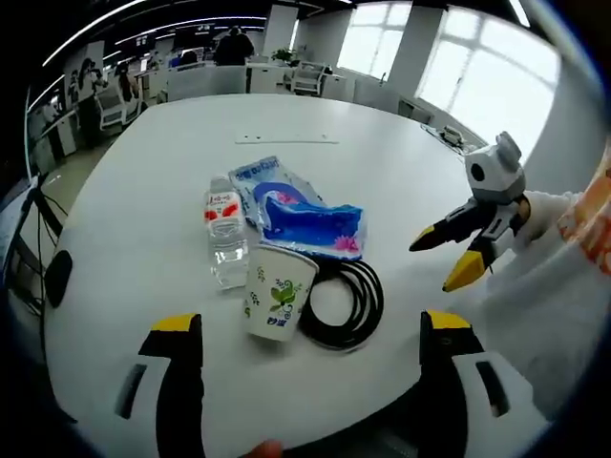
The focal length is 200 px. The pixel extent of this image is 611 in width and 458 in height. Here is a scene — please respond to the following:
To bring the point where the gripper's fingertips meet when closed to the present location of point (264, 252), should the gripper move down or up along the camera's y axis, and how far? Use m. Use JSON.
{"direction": "up", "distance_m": 0.028}

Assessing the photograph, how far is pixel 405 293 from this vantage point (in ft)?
0.868

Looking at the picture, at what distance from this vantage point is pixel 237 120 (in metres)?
0.548

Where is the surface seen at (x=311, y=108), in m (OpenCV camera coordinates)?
(0.001, -0.518, 0.773)

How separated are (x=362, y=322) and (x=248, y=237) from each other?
190mm

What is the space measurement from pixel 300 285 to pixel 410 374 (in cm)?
19.2

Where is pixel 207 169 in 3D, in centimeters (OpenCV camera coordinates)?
(-21.0, -11.7, 35.9)

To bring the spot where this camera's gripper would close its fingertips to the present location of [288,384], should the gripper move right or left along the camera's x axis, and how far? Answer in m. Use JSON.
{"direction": "left", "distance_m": 0.021}

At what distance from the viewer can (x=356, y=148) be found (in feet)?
1.833

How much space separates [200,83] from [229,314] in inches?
43.69

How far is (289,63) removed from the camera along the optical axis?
101.80 inches

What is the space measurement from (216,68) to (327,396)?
127.0cm

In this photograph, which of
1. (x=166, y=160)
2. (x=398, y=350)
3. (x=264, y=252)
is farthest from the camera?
(x=166, y=160)

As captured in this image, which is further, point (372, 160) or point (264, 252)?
point (372, 160)

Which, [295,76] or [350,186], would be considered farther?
[295,76]

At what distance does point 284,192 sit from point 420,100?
2.851m

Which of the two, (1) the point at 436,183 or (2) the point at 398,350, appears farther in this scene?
(1) the point at 436,183

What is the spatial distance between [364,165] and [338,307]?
379 millimetres

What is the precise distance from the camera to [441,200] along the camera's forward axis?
0.482 metres

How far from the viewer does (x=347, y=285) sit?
0.257 meters

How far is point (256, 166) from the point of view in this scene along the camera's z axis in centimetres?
34.9

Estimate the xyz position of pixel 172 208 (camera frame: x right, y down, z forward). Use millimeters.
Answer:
(-231, -31, 277)

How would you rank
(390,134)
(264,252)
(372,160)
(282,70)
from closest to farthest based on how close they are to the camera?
1. (264,252)
2. (372,160)
3. (390,134)
4. (282,70)

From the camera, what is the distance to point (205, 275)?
22.3 centimetres

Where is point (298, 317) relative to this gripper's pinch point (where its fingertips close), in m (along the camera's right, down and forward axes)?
(-0.010, 0.034, 0.053)

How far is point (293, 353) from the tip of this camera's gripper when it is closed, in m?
0.108

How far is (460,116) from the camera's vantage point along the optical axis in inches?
65.39
